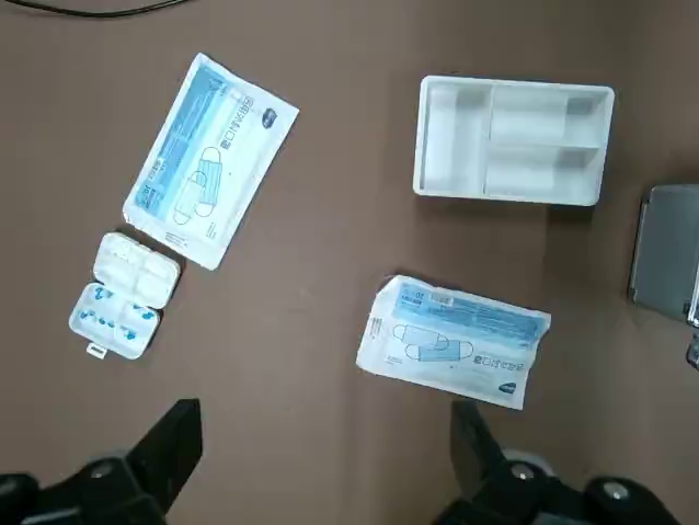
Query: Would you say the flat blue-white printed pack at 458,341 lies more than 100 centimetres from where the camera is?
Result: Nope
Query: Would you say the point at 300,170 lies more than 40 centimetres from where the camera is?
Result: Yep
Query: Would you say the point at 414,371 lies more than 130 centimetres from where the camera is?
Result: Nope
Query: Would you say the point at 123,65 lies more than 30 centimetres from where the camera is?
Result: Yep
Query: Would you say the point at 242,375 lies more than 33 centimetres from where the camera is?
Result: Yep
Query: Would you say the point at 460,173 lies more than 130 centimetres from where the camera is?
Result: Nope
